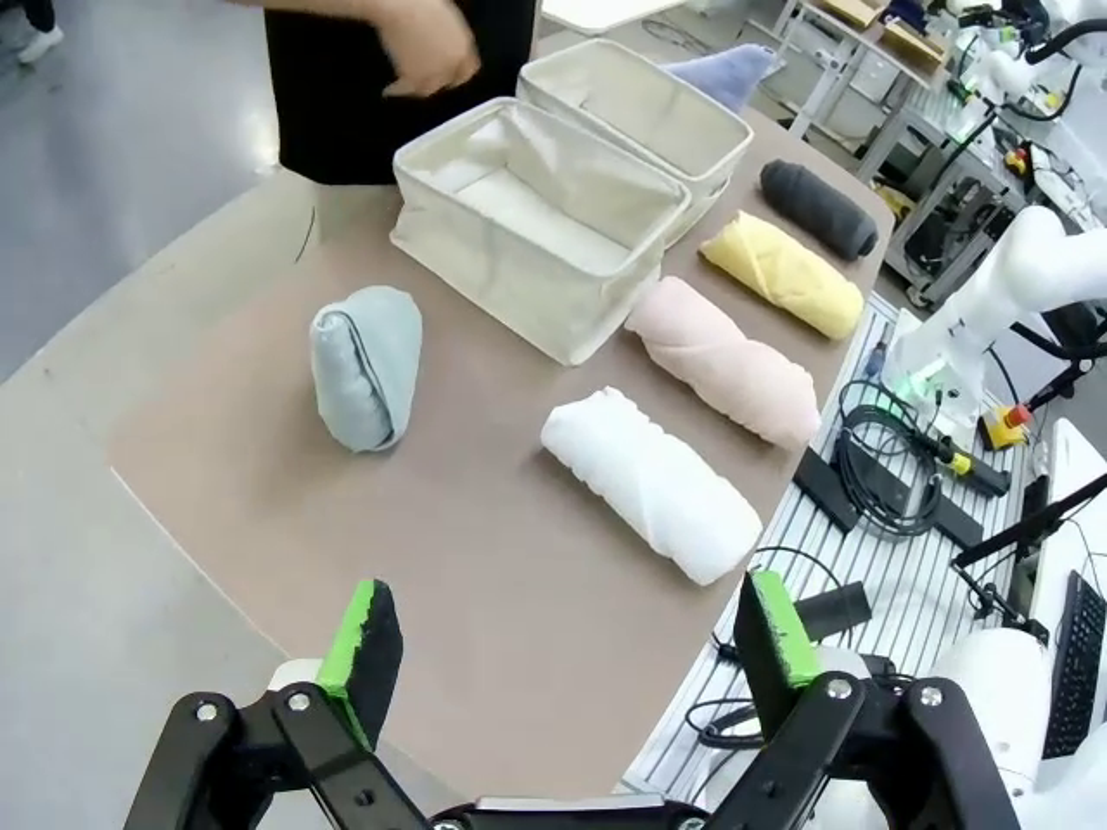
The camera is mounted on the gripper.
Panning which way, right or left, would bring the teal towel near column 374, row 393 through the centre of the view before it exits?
left
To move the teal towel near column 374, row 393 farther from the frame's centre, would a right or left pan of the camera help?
right
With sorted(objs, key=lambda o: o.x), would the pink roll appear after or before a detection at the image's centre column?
after
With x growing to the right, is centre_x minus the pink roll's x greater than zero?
no
